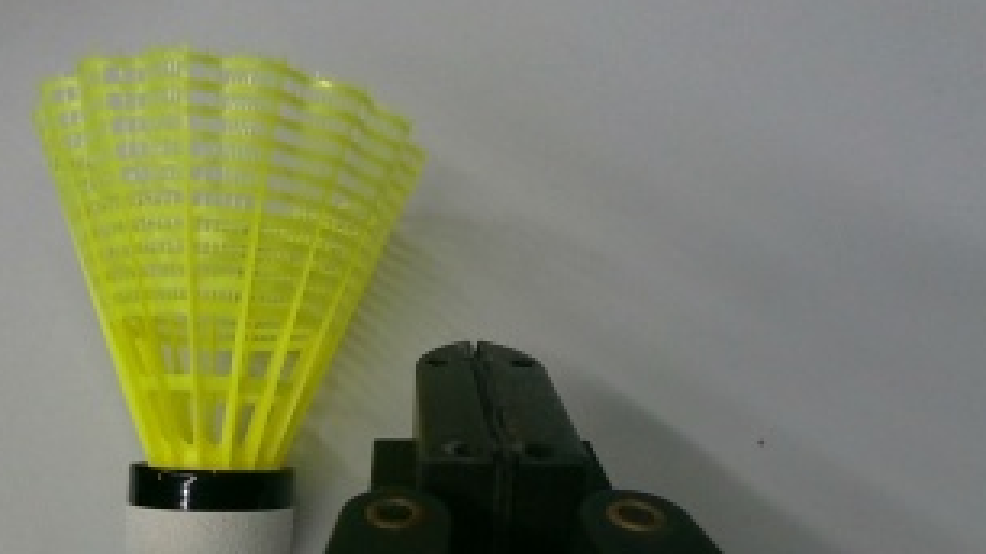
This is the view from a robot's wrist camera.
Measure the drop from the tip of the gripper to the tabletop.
roughly 1.5 centimetres
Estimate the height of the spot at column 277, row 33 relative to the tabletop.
roughly 0.0 centimetres
